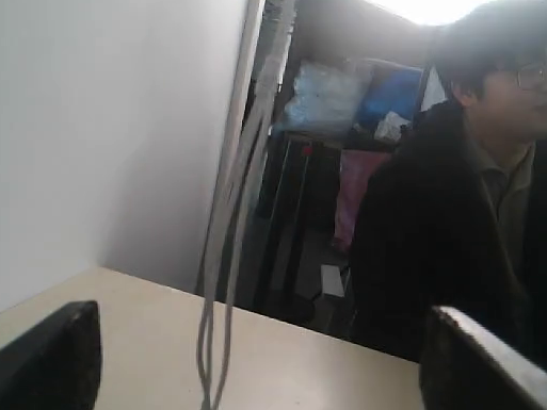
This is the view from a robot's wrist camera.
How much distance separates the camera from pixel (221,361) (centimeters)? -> 69.2 cm
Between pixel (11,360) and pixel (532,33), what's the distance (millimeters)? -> 791 mm
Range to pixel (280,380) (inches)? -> 26.8 in
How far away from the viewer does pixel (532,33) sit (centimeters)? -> 72.3 cm
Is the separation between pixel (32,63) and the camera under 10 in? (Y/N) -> N
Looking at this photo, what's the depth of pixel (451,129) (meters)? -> 0.809 m
